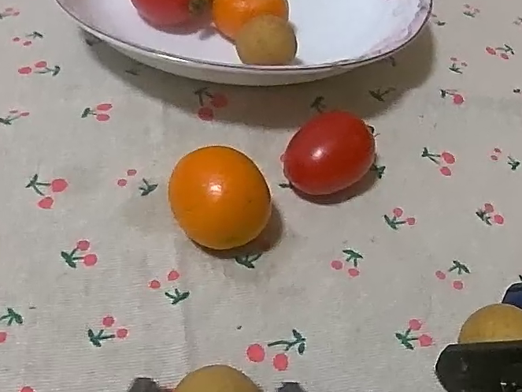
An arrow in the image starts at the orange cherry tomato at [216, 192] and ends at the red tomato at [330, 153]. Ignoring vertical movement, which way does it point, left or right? right
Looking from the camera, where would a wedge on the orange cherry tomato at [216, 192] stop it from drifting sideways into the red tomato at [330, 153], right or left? right
